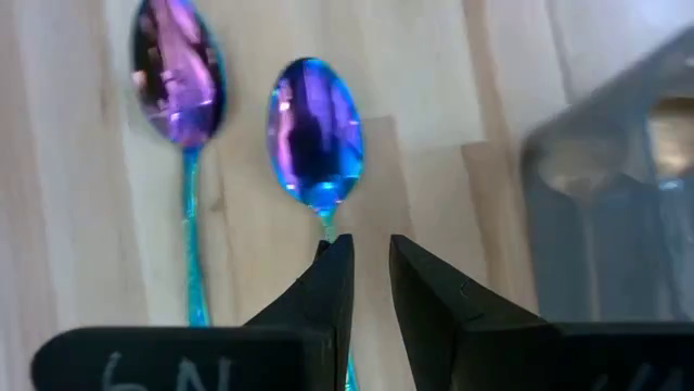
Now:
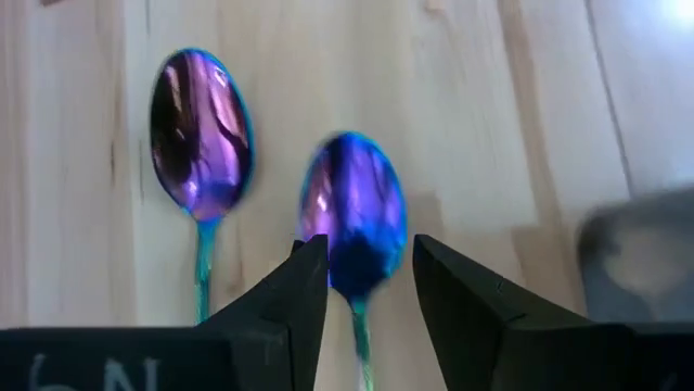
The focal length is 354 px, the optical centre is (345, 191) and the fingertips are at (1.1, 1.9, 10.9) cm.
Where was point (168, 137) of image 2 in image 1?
[149, 73]
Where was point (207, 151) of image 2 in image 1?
[184, 84]
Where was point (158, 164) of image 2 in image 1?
[142, 99]
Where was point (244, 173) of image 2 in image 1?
[219, 102]
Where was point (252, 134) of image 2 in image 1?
[222, 63]
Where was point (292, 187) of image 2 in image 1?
[263, 113]
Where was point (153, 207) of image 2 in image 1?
[141, 139]
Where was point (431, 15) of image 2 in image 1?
out of view
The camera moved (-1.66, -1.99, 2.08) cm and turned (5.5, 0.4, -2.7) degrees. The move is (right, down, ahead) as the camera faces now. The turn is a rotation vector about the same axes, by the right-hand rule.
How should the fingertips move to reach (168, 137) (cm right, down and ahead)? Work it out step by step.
Same point in image 1: (149, 73)
Lens distortion: small
With the camera's turn undone = (149, 73) rotated by (-5.5, -0.4, 2.7) degrees = (156, 100)
Disparity in y = 100 − 137 = -37 px
Pixels from centre = 100 − 191 = -91 px
Depth = (focal length × move down − pixels from centre × move ahead) / disparity = (354 × (-1.99) − (-91) × 2.08) / (-37) = (-704.46 − (-189.28)) / (-37) = -515.18 / (-37) = 13.9 cm
Right of the camera = (x − centre x) × depth / focal length = (168 − 345) × 13.9 / 354 = -7.0 cm
Down from the camera = (y − centre y) × depth / focal length = (137 − 191) × 13.9 / 354 = -2.1 cm
From the fingertips = (right, down, depth) − fingertips = (-7.0, -2.1, 13.9) − (1.1, 1.9, 10.9) = (-8.1, -4.0, 3.0) cm
If I closed now, would that point be between the fingertips? no
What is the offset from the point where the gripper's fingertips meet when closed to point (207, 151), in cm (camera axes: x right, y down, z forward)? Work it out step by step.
Same point in image 1: (184, 84)
Lens distortion: small
With the camera's turn undone = (184, 84) rotated by (-5.5, -0.4, 2.7) degrees = (189, 113)
Disparity in y = 113 − 151 = -38 px
Pixels from centre = 113 − 191 = -78 px
Depth = (focal length × move down − pixels from centre × move ahead) / disparity = (354 × (-1.99) − (-78) × 2.08) / (-38) = (-704.46 − (-162.24)) / (-38) = -542.22 / (-38) = 14.3 cm
Right of the camera = (x − centre x) × depth / focal length = (207 − 345) × 14.3 / 354 = -5.6 cm
Down from the camera = (y − centre y) × depth / focal length = (151 − 191) × 14.3 / 354 = -1.6 cm
From the fingertips = (right, down, depth) − fingertips = (-5.6, -1.6, 14.3) − (1.1, 1.9, 10.9) = (-6.7, -3.5, 3.4) cm
If I closed now, would that point be between the fingertips? no
